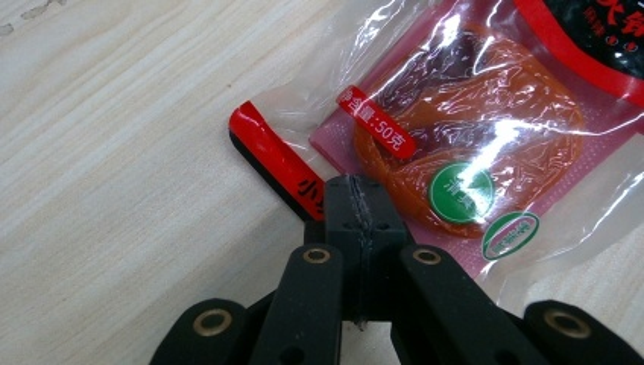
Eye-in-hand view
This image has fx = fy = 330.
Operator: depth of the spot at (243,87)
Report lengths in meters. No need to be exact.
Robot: 0.13 meters
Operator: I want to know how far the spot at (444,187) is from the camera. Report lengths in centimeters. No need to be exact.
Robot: 9 centimeters
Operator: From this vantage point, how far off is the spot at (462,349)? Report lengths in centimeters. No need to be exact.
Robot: 5 centimeters
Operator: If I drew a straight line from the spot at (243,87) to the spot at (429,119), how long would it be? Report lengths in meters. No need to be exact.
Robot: 0.07 meters
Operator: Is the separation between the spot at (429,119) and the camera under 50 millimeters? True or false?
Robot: False
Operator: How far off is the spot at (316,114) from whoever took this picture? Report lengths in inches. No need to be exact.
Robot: 5 inches
